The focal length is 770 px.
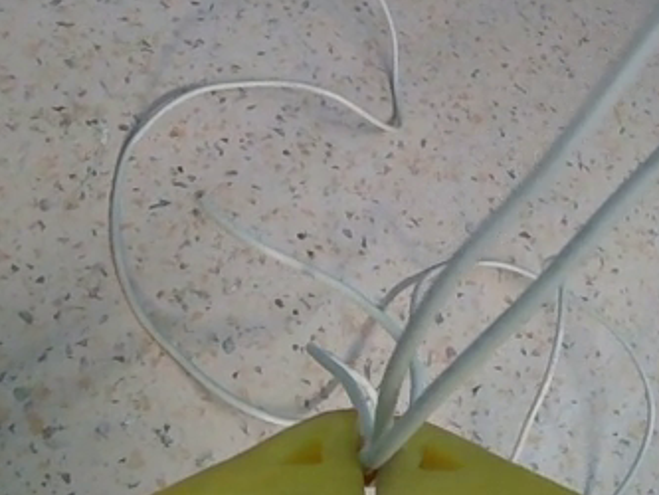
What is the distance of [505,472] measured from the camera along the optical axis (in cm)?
7.8

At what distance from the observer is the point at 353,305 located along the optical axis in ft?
0.66

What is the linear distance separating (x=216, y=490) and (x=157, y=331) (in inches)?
4.09

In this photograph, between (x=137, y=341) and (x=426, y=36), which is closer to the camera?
(x=137, y=341)

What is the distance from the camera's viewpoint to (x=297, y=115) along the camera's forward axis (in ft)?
0.73

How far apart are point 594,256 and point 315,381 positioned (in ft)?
0.39

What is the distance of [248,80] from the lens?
0.22m

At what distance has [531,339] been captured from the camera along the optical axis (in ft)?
0.74

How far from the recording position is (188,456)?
0.546 feet

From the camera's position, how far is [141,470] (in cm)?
16.1

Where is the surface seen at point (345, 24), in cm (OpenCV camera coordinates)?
(0.5, -7.3, 24.9)

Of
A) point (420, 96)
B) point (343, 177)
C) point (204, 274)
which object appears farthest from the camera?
point (420, 96)

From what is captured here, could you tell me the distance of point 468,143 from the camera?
251 millimetres

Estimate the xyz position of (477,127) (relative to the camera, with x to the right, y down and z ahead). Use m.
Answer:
(0.050, -0.041, 0.257)

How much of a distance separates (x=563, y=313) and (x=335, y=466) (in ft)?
0.55

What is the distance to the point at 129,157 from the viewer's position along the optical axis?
19.1cm

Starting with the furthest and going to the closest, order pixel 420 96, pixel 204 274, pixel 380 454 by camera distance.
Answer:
pixel 420 96 > pixel 204 274 > pixel 380 454

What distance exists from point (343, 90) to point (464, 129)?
45mm

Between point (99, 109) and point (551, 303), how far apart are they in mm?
142

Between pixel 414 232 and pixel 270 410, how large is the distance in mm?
71

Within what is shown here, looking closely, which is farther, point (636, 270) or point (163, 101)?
point (636, 270)

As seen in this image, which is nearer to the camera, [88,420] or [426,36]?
[88,420]

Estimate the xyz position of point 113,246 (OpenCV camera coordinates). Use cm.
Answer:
(-4.9, 0.0, 17.9)
